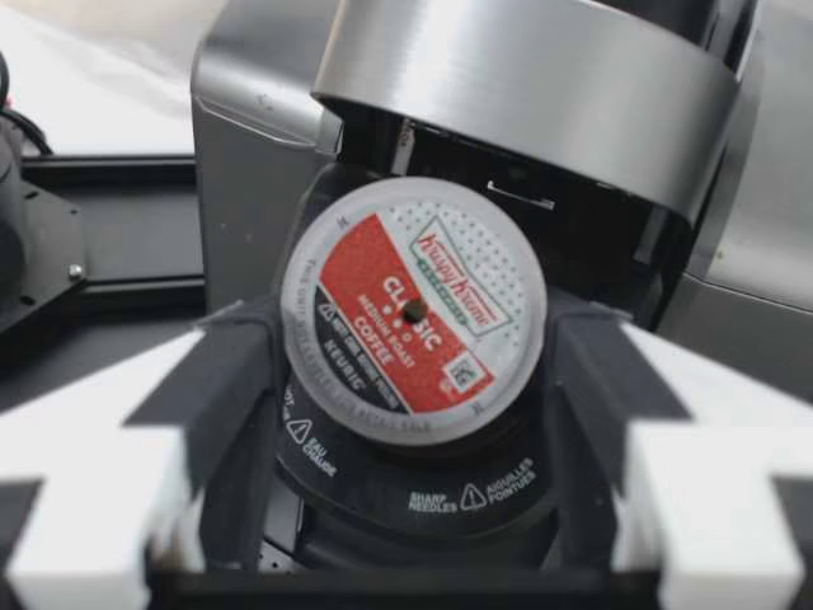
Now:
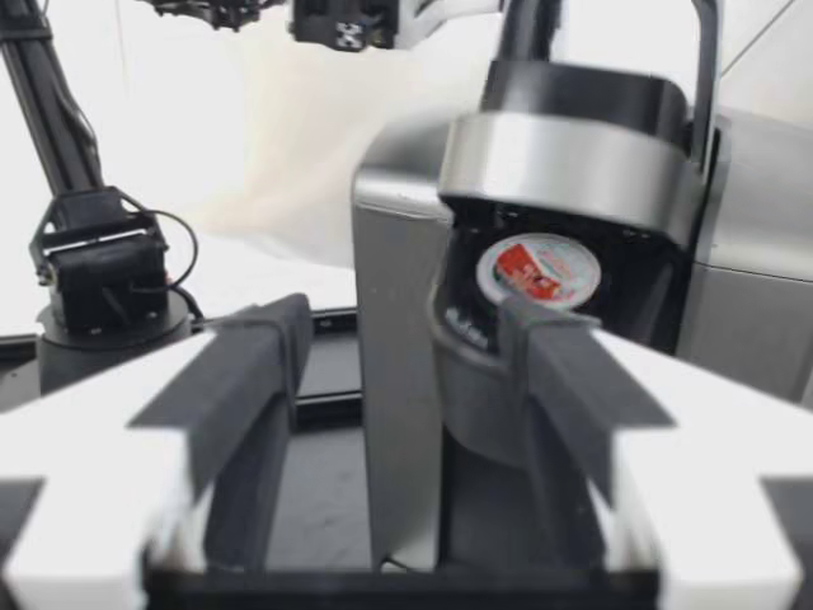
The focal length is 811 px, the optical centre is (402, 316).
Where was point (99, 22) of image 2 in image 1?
out of view
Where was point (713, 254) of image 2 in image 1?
[715, 263]
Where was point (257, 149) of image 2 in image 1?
out of view
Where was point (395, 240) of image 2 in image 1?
[254, 166]
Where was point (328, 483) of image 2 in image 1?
hidden
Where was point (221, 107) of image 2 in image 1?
out of view
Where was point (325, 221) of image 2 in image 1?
hidden
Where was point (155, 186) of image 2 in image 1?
out of view
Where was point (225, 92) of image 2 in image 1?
out of view
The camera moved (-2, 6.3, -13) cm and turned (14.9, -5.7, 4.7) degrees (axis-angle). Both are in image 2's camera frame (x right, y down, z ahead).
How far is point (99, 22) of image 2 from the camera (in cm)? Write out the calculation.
In image 1: out of view, so can't triangulate
Depth by eye ≈ 89.2 cm
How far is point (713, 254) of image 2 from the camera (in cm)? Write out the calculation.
In image 1: (715, 263)
Lens distortion: small
Corrected for the turn = (715, 263) rotated by (-14.9, 5.7, -4.7) degrees = (820, 448)
Disparity in y = 448 − 254 = 194 px
Pixels from centre = 448 − 316 = 132 px
Depth = (focal length × move down − pixels from centre × move ahead) ÷ disparity = (811 × 6.3 − 132 × (-13)) ÷ 194 = (5109.3 − (-1716)) ÷ 194 = 6825.3 ÷ 194 = 35.2 cm
